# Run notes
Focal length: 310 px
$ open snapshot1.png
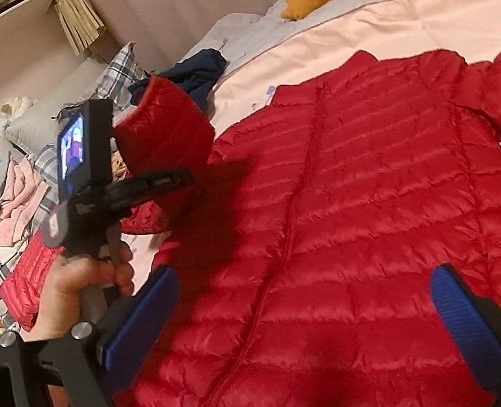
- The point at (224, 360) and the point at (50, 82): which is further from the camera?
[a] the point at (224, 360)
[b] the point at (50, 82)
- [b] the point at (50, 82)
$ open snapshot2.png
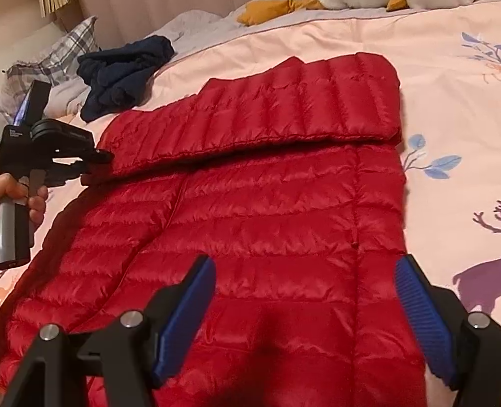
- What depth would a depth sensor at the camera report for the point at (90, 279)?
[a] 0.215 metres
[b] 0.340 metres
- [a] 0.215 metres
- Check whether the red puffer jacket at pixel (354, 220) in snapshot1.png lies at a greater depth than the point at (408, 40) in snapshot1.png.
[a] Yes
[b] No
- [b] No
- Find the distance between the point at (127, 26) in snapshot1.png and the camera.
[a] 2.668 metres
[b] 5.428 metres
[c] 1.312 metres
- [c] 1.312 metres
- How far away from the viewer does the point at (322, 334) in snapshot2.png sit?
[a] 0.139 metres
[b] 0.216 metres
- [a] 0.139 metres
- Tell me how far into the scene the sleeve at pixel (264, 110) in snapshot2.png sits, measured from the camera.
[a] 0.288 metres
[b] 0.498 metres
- [a] 0.288 metres
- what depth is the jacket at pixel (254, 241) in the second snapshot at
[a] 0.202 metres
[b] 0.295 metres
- [a] 0.202 metres
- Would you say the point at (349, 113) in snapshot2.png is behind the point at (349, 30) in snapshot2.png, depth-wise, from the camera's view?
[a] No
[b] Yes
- [a] No
